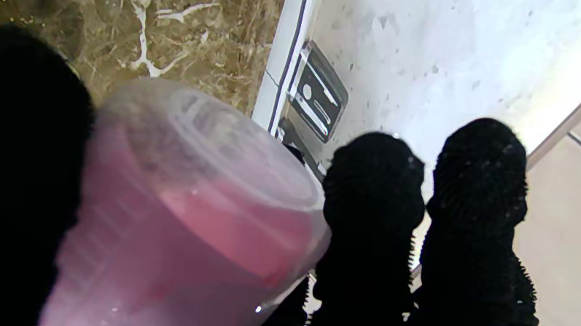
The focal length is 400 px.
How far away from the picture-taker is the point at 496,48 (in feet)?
1.104

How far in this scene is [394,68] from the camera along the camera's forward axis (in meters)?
0.427

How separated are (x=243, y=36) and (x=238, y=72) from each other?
5.9 centimetres

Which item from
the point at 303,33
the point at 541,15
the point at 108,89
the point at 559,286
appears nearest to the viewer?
the point at 541,15

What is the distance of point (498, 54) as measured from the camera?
0.337 meters

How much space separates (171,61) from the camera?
483 millimetres

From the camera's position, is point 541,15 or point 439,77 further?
point 439,77

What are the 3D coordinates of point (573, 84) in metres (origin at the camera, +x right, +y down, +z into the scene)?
(0.226, -0.064, 0.303)

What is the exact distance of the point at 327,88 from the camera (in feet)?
1.735

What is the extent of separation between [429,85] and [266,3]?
25.0 cm

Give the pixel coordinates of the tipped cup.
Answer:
(178, 241)

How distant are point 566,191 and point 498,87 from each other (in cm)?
11.2

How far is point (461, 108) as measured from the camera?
14.92 inches

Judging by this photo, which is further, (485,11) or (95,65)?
(95,65)

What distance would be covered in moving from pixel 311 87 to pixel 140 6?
0.235 meters

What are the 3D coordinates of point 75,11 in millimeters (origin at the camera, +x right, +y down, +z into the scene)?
(-180, -127, 367)

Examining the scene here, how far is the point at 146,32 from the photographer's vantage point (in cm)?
43.3

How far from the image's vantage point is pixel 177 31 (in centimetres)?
46.3
